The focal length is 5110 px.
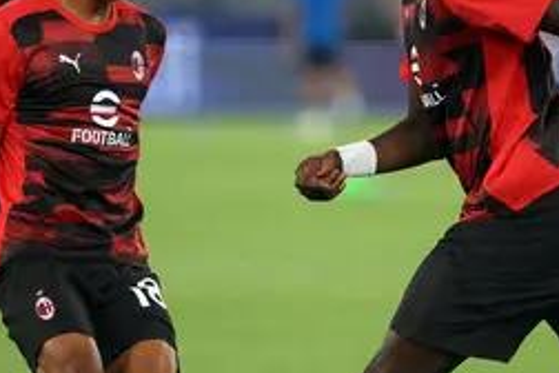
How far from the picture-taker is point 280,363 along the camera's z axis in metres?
28.5

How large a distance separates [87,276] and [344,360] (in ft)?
44.5

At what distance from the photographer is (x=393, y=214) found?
44458mm

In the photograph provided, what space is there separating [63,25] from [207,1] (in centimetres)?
5519

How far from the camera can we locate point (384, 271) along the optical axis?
3643 cm

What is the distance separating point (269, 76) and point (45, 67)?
52.8 m

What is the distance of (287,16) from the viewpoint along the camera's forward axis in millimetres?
68581

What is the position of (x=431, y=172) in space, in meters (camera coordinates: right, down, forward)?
(1.59, -0.15, 53.55)

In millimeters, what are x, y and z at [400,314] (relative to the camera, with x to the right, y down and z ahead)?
(354, 374, 14963)

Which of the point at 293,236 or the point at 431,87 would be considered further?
the point at 293,236

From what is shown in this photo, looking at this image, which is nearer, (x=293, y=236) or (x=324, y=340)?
(x=324, y=340)

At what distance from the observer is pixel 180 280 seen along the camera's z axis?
35.5m

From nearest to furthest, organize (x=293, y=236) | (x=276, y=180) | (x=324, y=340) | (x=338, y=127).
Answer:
(x=324, y=340)
(x=293, y=236)
(x=276, y=180)
(x=338, y=127)

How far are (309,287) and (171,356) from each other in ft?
64.8

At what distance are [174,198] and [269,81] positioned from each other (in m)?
22.2

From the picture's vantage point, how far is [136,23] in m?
15.5

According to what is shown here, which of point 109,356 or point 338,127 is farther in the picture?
point 338,127

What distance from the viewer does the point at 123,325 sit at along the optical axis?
15225 millimetres

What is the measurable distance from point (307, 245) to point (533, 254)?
25.2m

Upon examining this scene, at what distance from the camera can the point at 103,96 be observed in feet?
49.9

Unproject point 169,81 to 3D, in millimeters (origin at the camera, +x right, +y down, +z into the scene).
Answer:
(-1438, -1380, 66912)

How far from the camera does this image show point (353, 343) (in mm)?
29914

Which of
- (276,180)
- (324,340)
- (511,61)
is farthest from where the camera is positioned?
(276,180)
